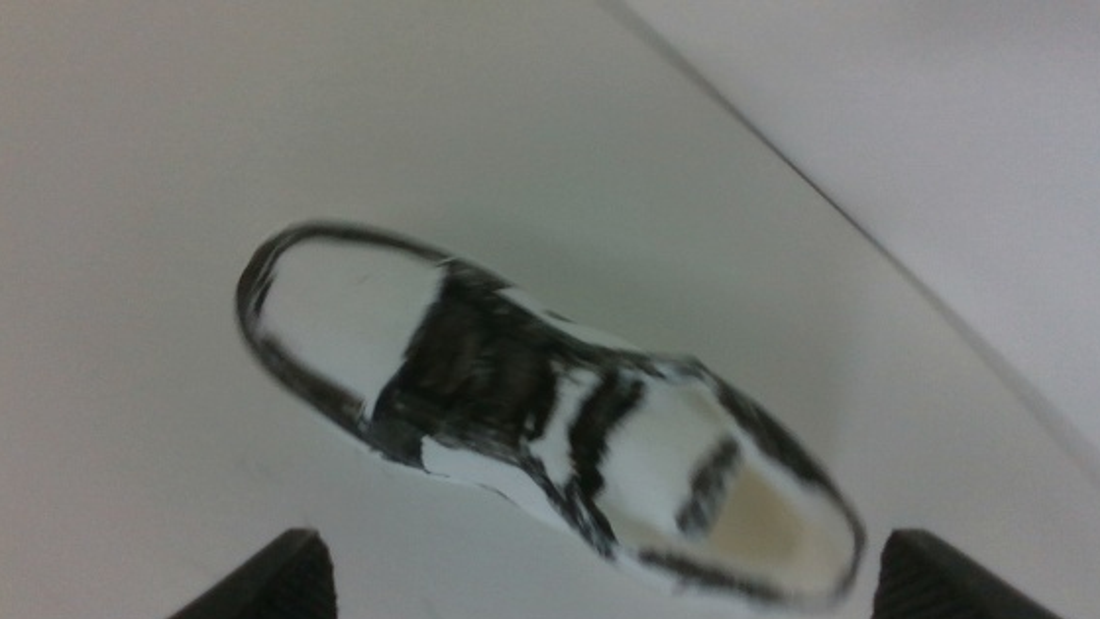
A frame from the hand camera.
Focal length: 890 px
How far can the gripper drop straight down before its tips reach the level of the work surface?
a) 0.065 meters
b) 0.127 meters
b
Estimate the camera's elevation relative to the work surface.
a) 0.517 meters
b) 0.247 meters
b
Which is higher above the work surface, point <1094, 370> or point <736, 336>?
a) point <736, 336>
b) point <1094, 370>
b
